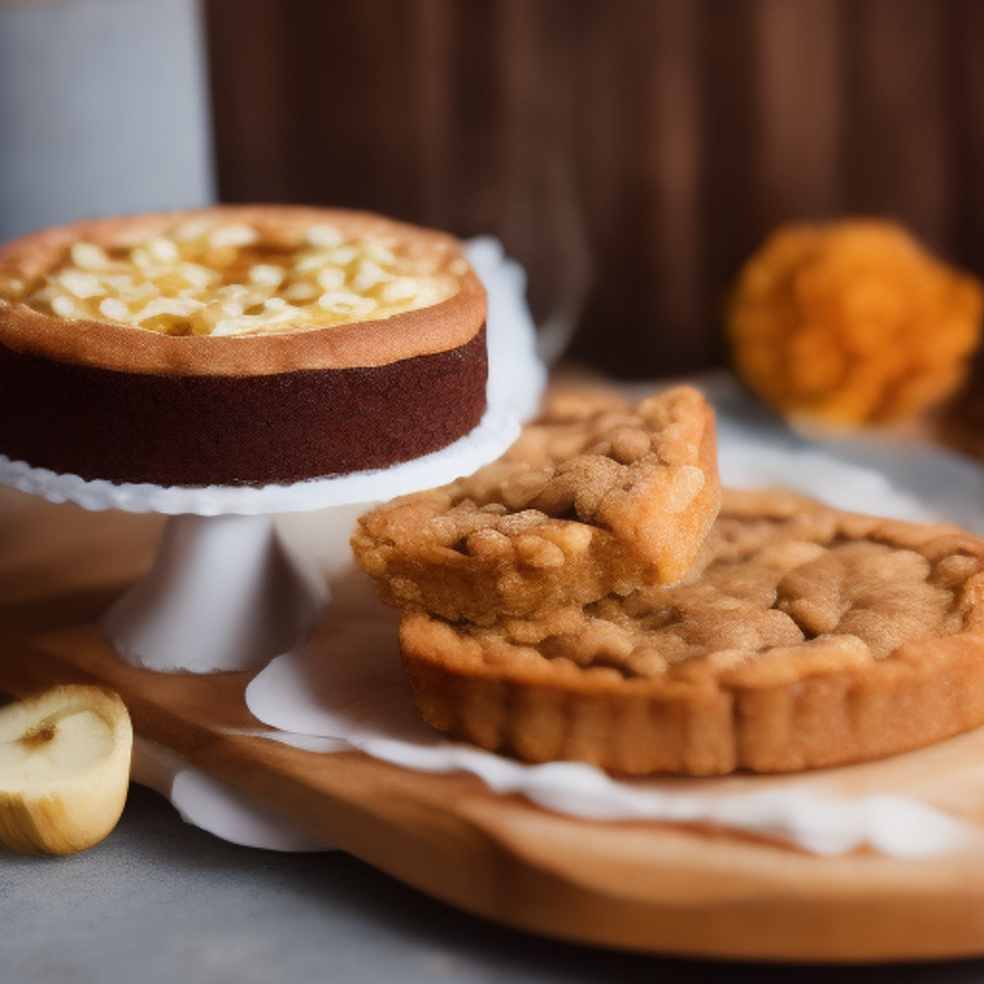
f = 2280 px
Query: Edge to edge, how wide is the cake stand pedestal @ (218, 598)? Answer in a sentence.
Result: For the cake stand pedestal @ (218, 598), the width is 2.5 inches.
Query: The chopped nut topping @ (239, 281) — real length? Answer in a sentence.
Result: The actual length of the chopped nut topping @ (239, 281) is close to 5.3 inches.
Query: How long is the crumble tart @ (556, 517) physically? Answer in a sentence.
Result: Tip to tip, the crumble tart @ (556, 517) measures about 3.8 inches.
